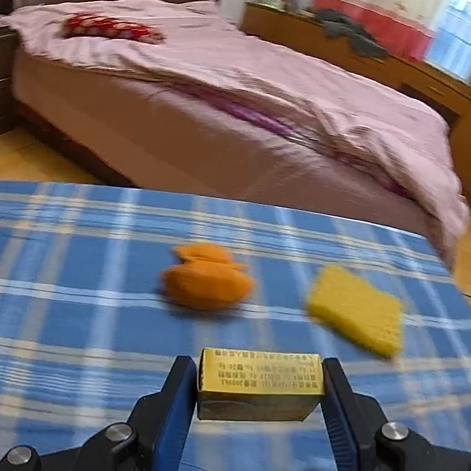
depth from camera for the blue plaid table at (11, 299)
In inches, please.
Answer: about 7.4 in
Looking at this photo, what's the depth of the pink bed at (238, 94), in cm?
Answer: about 84.3 cm
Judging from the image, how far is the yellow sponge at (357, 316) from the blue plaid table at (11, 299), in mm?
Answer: about 250 mm
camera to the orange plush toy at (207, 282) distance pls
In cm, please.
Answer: about 22.5 cm
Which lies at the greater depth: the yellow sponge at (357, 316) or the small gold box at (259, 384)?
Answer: the yellow sponge
